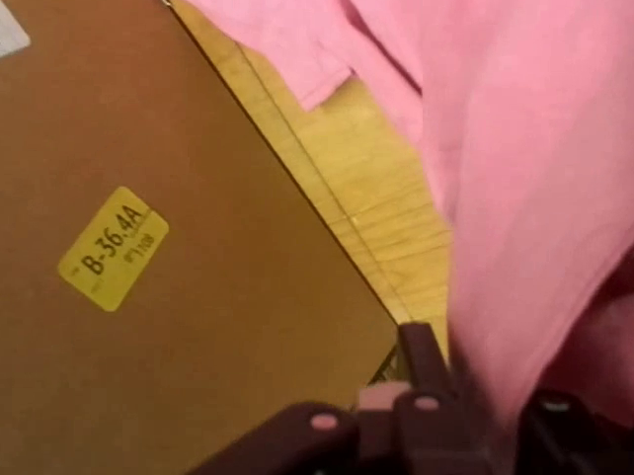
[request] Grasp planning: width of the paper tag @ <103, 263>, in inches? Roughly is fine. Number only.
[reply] 1
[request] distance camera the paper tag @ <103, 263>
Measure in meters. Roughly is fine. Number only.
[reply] 0.27
